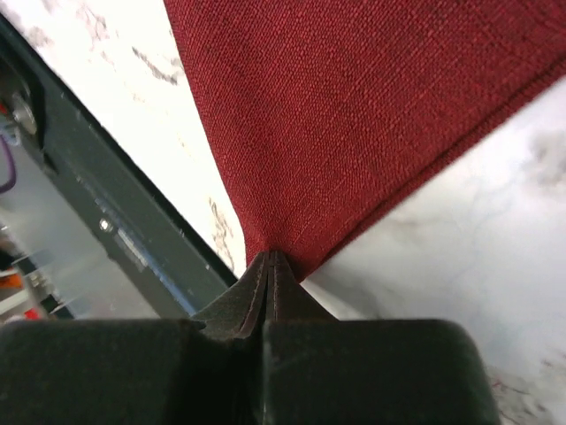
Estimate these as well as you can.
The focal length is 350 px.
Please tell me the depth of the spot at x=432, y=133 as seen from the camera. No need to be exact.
Somewhere near 9 centimetres.
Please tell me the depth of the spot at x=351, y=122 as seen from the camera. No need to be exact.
Somewhere near 10 centimetres.
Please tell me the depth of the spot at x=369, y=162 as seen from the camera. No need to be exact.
Somewhere near 10 centimetres.
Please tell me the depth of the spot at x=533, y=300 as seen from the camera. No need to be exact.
Somewhere near 9 centimetres.
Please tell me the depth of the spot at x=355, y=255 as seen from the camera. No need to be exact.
Somewhere near 12 centimetres.
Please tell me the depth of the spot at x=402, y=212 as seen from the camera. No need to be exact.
Somewhere near 10 centimetres.
